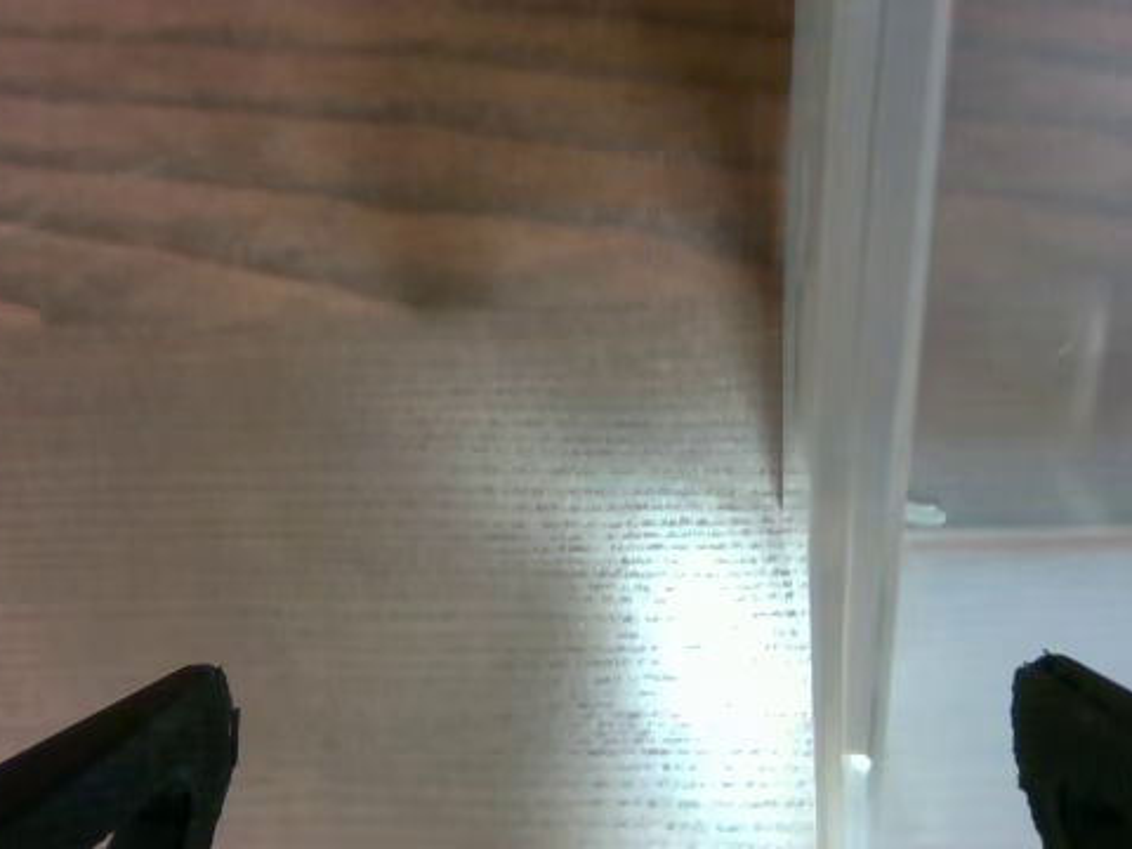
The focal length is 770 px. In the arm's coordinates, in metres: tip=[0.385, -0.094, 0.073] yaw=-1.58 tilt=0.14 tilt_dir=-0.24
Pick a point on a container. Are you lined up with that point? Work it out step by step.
Container: pixel (857, 354)
Spot straight below the gripper: (634, 458)
Error right in the picture ~ 0.049 m
Error up in the picture ~ 0.024 m
Picture right, in the arm's axes = (cos(yaw), sin(yaw)) = (cos(-1.58), sin(-1.58)) = (-0.009, -1.000)
Picture up, in the arm's axes = (-sin(yaw), cos(yaw)) = (1.000, -0.009)
Move = error right * picture right + error up * picture up = 0.049 * (-0.009, -1.000) + 0.024 * (1.000, -0.009) = (0.024, -0.049) m
Target = tip + move = (0.385, -0.094) + (0.024, -0.049) = (0.409, -0.143) m
Distance to move = sqrt(0.024**2 + (-0.049)**2) = 0.055 m
Lined up (within 0.02 m)? 0.055 >= 0.02, so no
